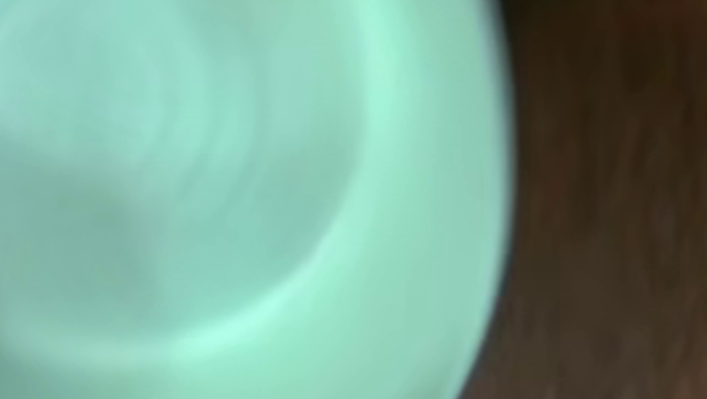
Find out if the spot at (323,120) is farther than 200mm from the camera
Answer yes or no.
no

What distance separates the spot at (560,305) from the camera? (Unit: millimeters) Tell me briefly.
The estimated depth of the spot at (560,305) from the camera is 135mm.

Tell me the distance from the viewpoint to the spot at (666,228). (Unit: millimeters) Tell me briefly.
The distance between the lens and the spot at (666,228) is 129mm.

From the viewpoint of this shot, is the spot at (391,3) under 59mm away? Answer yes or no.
no

